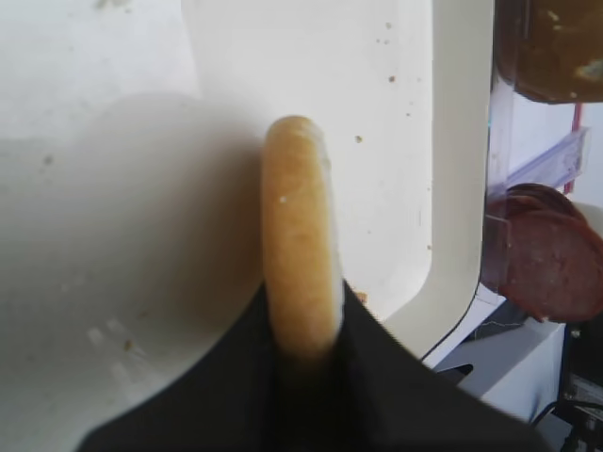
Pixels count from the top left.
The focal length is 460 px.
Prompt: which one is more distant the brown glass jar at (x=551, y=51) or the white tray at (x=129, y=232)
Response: The brown glass jar, by depth.

